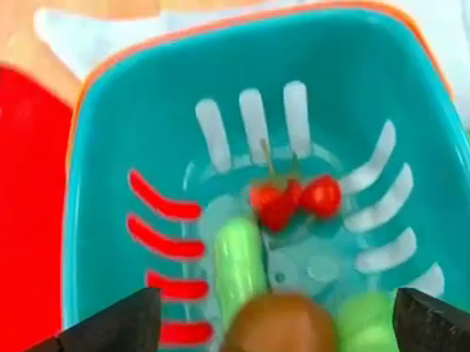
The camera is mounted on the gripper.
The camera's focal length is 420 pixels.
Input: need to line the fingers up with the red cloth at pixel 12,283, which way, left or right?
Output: Left
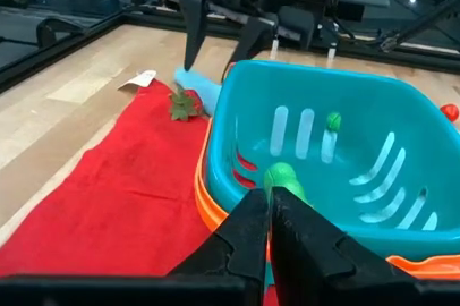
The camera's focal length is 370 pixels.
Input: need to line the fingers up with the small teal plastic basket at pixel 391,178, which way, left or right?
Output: Right
